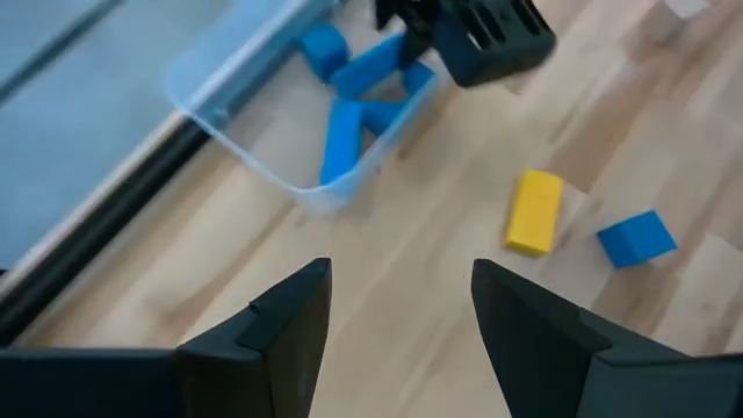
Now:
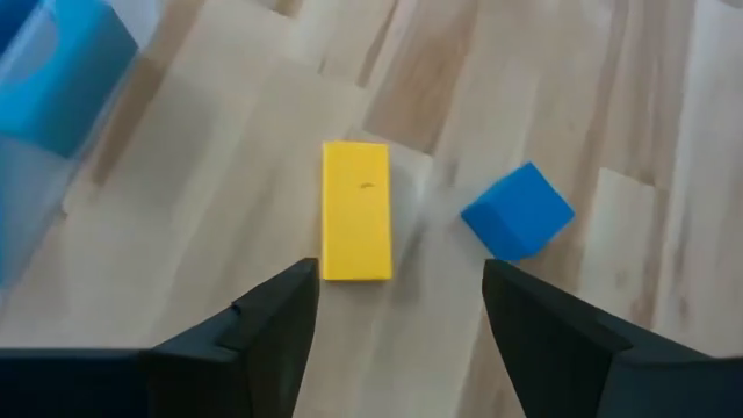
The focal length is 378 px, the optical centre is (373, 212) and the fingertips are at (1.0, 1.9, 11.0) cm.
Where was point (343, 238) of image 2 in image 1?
[526, 222]
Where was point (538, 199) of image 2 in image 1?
[653, 232]
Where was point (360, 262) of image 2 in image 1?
[533, 238]
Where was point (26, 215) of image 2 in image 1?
[363, 167]
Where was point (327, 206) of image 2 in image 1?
[520, 203]
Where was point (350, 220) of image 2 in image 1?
[531, 214]
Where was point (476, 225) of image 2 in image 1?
[605, 241]
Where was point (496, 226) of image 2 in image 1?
[618, 243]
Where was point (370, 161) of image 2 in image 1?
[550, 185]
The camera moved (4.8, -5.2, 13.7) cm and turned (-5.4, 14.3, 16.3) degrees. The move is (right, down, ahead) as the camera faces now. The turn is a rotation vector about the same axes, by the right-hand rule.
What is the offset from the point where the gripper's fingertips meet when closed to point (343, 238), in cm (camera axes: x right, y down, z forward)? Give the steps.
In image 1: (526, 222)
Lens distortion: small
Without the rotation = (526, 222) rotated by (5.4, -14.3, -16.3) degrees = (418, 159)
Disparity in y = 159 − 238 = -79 px
Pixels from centre = 159 − 212 = -53 px
Depth = (focal length × move down − pixels from centre × move ahead) / disparity = (378 × (-5.2) − (-53) × 13.7) / (-79) = (-1965.6 − (-726.1)) / (-79) = -1239.5 / (-79) = 15.7 cm
Right of the camera = (x − centre x) × depth / focal length = (343 − 373) × 15.7 / 378 = -1.2 cm
Down from the camera = (y − centre y) × depth / focal length = (238 − 212) × 15.7 / 378 = 1.1 cm
Offset = (right, down, depth) − fingertips = (-1.2, 1.1, 15.7) − (1.0, 1.9, 11.0) = (-2.2, -0.8, 4.7) cm
Would closing now pinch that exact spot? no
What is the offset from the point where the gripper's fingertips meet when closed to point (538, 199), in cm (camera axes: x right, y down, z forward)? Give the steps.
In image 1: (653, 232)
Lens distortion: small
Without the rotation = (653, 232) rotated by (5.4, -14.3, -16.3) degrees = (521, 139)
Disparity in y = 139 − 199 = -60 px
Pixels from centre = 139 − 212 = -73 px
Depth = (focal length × move down − pixels from centre × move ahead) / disparity = (378 × (-5.2) − (-73) × 13.7) / (-60) = (-1965.6 − (-1000.1)) / (-60) = -965.5 / (-60) = 16.1 cm
Right of the camera = (x − centre x) × depth / focal length = (538 − 373) × 16.1 / 378 = 7.0 cm
Down from the camera = (y − centre y) × depth / focal length = (199 − 212) × 16.1 / 378 = -0.6 cm
Offset = (right, down, depth) − fingertips = (7.0, -0.6, 16.1) − (1.0, 1.9, 11.0) = (6.0, -2.5, 5.1) cm
Would closing now pinch that exact spot? no
